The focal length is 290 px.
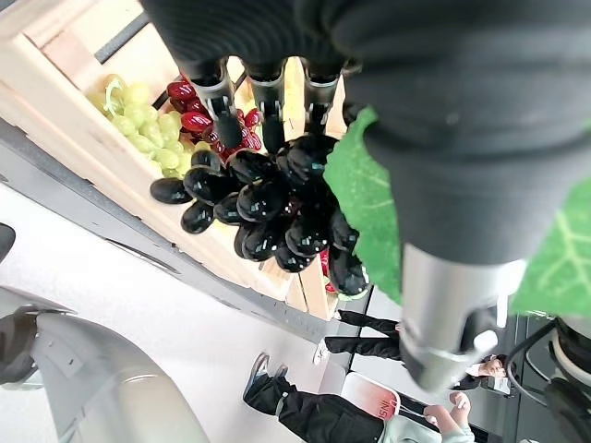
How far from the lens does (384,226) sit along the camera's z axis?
0.094 meters

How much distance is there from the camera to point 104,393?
10.53 inches

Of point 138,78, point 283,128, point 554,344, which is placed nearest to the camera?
point 283,128

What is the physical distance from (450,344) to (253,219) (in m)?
0.097

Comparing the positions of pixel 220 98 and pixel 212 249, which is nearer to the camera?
pixel 220 98

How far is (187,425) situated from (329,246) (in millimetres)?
234

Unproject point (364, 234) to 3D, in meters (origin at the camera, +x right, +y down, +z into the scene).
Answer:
(0.021, -0.001, 0.100)

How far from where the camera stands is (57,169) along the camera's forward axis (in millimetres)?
311

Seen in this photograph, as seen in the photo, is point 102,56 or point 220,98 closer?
point 220,98

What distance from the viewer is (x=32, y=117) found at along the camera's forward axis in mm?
222

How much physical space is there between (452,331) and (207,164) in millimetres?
139

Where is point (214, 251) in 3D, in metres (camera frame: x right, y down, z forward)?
(-0.125, 0.019, 0.408)

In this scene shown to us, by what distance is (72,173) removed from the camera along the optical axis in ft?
1.062

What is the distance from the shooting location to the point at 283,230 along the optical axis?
0.478 ft

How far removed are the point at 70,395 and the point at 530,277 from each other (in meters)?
0.379

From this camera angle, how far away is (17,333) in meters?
0.349

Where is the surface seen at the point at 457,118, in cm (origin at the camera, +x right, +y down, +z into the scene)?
(2.3, -1.8, 4.3)

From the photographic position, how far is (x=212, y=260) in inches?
18.60

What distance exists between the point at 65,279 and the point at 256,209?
1058mm

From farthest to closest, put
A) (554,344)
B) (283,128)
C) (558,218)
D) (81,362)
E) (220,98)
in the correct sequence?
(81,362) → (554,344) → (283,128) → (220,98) → (558,218)

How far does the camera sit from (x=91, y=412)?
0.851 ft

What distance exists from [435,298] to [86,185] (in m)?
0.407

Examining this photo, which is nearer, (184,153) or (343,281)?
(343,281)
